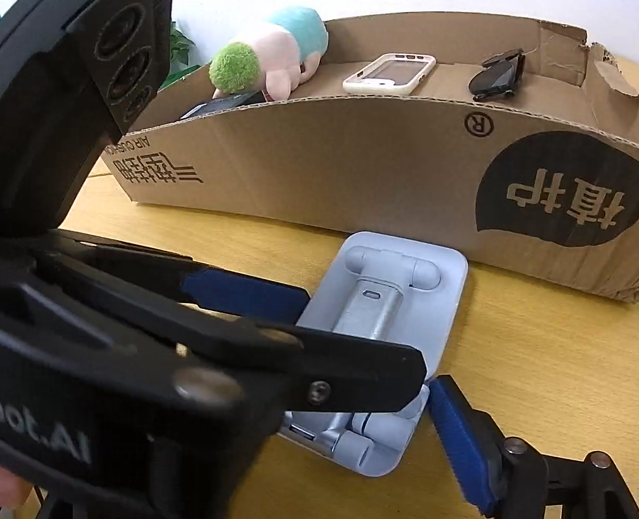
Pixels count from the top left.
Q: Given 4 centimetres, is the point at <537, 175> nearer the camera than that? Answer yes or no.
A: No.
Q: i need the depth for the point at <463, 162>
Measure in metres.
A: Maybe 0.105 metres.
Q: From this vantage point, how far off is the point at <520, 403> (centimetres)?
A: Roughly 9.9 centimetres from the viewpoint.
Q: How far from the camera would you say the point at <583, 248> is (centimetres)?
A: Somewhere near 10.1 centimetres.
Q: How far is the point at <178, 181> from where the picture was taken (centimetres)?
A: Close to 22.0 centimetres.
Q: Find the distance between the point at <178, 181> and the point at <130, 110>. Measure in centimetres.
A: roughly 14.1 centimetres
